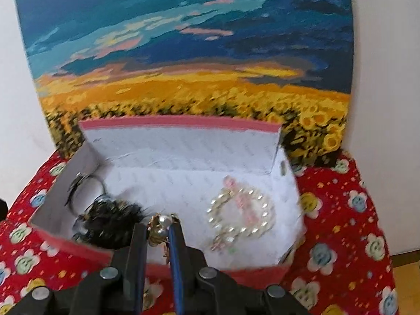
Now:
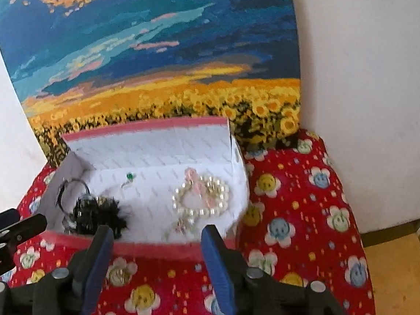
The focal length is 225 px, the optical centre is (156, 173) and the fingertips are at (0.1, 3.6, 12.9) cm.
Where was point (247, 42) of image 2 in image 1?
[305, 46]
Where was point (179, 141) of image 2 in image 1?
[218, 144]
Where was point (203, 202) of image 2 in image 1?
[244, 218]
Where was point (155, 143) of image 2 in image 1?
[189, 143]
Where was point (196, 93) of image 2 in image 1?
[243, 92]
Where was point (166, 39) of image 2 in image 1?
[218, 26]
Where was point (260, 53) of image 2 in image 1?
[316, 60]
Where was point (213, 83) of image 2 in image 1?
[263, 85]
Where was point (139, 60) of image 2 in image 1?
[183, 45]
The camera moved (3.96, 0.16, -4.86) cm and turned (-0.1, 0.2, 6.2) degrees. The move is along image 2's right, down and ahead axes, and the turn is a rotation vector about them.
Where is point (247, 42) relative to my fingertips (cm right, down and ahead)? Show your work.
In image 1: (305, 46)
Lens distortion: too large to triangulate
Depth ≈ 23.9 cm
Right of the camera ≈ 11.9 cm
Down from the camera ≈ -17.1 cm
Offset = (right, down, depth) − fingertips = (11.9, -17.1, 23.9) − (0.1, 3.6, 12.9) = (11.8, -20.7, 11.0) cm
If I closed now, would that point be between the fingertips? no
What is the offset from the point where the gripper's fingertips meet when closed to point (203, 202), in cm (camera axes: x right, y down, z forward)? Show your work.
In image 1: (244, 218)
Lens distortion: too large to triangulate
Depth ≈ 28.0 cm
Right of the camera ≈ 6.0 cm
Down from the camera ≈ 3.7 cm
Offset = (right, down, depth) − fingertips = (6.0, 3.7, 28.0) − (0.1, 3.6, 12.9) = (5.9, 0.1, 15.1) cm
If I closed now, would that point be between the fingertips? no
